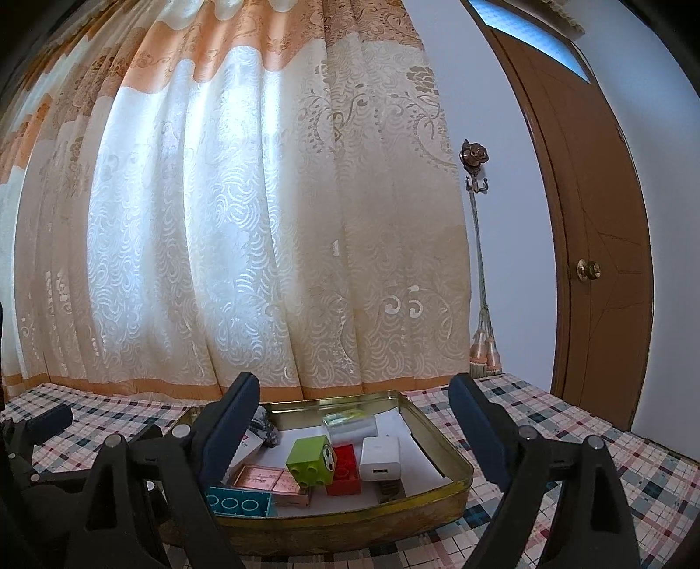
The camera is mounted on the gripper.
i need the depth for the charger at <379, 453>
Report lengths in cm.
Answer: 21.9 centimeters.
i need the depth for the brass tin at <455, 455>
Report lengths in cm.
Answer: 19.3 centimeters.
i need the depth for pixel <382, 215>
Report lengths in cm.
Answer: 39.7 centimeters.
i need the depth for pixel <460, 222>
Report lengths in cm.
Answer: 41.4 centimeters.
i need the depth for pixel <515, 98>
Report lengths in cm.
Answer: 50.7 centimeters.
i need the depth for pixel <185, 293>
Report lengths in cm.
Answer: 37.4 centimeters.
